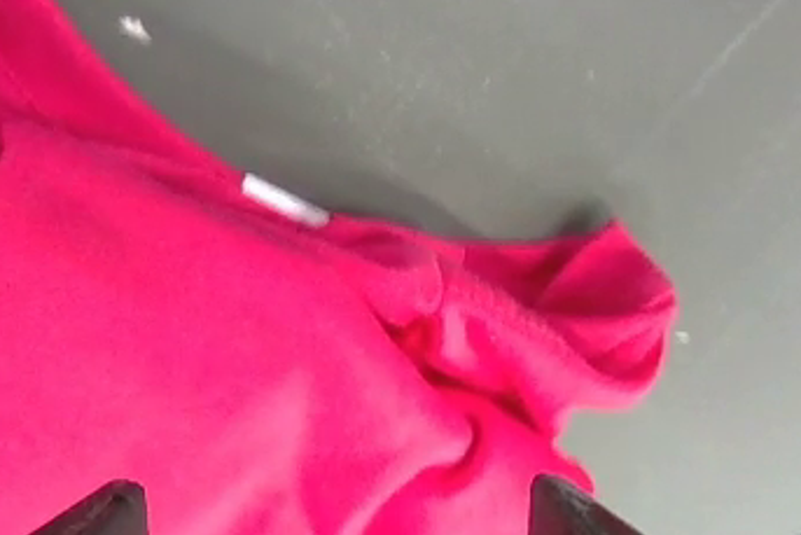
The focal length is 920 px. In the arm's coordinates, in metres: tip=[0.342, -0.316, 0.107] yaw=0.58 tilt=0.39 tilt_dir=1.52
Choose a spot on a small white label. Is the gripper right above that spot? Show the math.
Small white label: at (281, 199)
Spot straight below the gripper: (280, 356)
Gap right in the image ≈ 0.008 m
Gap up in the image ≈ 0.019 m
Image right, in the arm's axes = (cos(yaw), sin(yaw)) = (cos(0.58), sin(0.58)) = (0.836, 0.548)
Image up, in the arm's axes = (-sin(yaw), cos(yaw)) = (-0.548, 0.836)
Move = gap right · image right + gap up · image up = 0.008 · (0.836, 0.548) + 0.019 · (-0.548, 0.836) = (-0.004, 0.020) m
Goal = tip + move = (0.342, -0.316) + (-0.004, 0.020) = (0.338, -0.296) m
Length of the move = √((-0.004)² + 0.020²) = 0.02040 m
Lined up (within 0.02 m)? 0.02040 ≥ 0.02, so no
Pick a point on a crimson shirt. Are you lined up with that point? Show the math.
Crimson shirt: at (152, 358)
Spot straight below the gripper: (280, 356)
Gap right in the image ≈ -0.026 m
Gap up in the image ≈ 0.002 m
Image right, in the arm's axes = (cos(yaw), sin(yaw)) = (cos(0.58), sin(0.58)) = (0.836, 0.548)
Image up, in the arm's axes = (-sin(yaw), cos(yaw)) = (-0.548, 0.836)
Move = gap right · image right + gap up · image up = -0.026 · (0.836, 0.548) + 0.002 · (-0.548, 0.836) = (-0.023, -0.013) m
Goal = tip + move = (0.342, -0.316) + (-0.023, -0.013) = (0.319, -0.329) m
Length of the move = √((-0.023)² + (-0.013)²) = 0.026 m
Lined up (within 0.02 m)? 0.026 ≥ 0.02, so no
